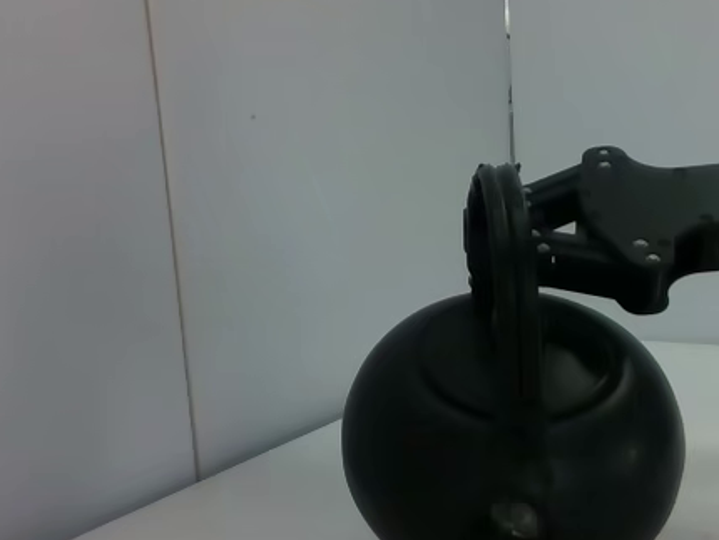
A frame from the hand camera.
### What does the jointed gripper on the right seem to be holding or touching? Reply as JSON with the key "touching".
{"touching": "the upright handle of a round black object"}

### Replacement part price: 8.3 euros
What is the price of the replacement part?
8.3 euros

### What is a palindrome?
A palindrome is a word or phrase that reads the same forwards and backwards, such as "level".

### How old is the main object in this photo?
Can't tell from the photo.

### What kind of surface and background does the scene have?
There is a plain white surface in front of pale grey-white panels with visible seams.

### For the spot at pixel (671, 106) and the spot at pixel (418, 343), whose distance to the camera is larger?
spot at pixel (671, 106)

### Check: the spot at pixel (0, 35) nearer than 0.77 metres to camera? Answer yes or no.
yes

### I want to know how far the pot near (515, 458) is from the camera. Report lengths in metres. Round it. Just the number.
0.33

